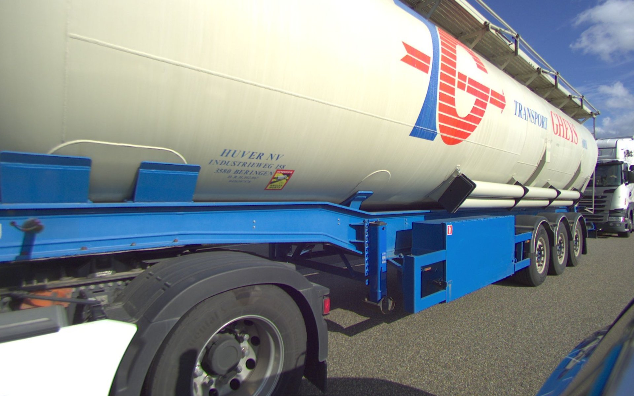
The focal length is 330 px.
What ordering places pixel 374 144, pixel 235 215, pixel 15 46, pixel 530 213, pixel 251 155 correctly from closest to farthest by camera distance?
1. pixel 15 46
2. pixel 251 155
3. pixel 235 215
4. pixel 374 144
5. pixel 530 213

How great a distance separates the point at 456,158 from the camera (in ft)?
12.6

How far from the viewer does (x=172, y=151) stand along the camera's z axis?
6.37 feet

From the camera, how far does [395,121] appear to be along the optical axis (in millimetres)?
2908

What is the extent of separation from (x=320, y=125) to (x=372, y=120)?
526 mm

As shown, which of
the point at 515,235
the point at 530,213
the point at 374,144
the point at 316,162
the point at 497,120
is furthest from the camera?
the point at 530,213

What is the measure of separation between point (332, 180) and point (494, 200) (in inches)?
117

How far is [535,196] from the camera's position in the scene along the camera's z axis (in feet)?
19.2

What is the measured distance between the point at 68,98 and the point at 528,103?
5.52 metres

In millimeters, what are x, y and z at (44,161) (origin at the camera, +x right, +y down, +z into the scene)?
(-1312, -155, 1603)

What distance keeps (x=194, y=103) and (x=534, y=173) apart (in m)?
5.93

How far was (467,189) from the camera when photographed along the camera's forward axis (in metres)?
3.91

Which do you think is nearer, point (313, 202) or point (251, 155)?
point (251, 155)

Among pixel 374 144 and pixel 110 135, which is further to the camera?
pixel 374 144

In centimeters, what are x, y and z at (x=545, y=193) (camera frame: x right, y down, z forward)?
(415, -1, 584)

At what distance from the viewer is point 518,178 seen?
17.1 ft

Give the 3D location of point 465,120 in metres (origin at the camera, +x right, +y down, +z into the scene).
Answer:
(1.70, -0.79, 3.64)

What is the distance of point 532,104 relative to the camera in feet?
16.3

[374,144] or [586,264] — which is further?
[586,264]

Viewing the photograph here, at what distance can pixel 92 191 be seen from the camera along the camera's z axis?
1817mm

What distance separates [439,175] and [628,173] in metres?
13.1

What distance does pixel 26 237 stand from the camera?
1.70m

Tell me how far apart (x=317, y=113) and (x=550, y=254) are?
5.64m
